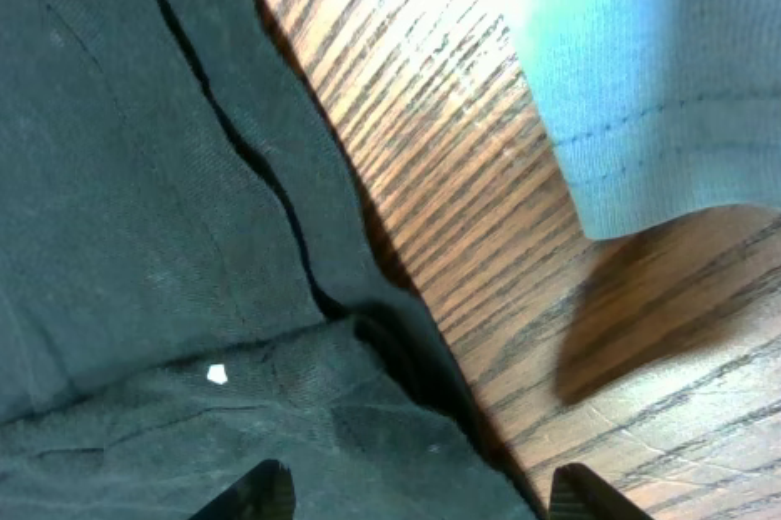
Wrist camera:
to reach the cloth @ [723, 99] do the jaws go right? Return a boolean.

true

